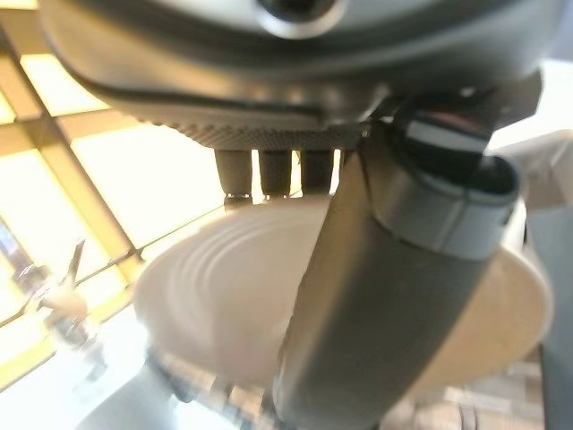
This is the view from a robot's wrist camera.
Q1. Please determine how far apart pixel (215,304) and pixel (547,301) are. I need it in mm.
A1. Approximately 168 mm.

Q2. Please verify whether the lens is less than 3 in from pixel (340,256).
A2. Yep.

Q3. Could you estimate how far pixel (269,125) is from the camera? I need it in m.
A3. Approximately 0.065 m.

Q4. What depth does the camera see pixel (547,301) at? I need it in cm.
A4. Approximately 12.6 cm.

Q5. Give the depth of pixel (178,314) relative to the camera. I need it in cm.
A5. Approximately 16.1 cm.

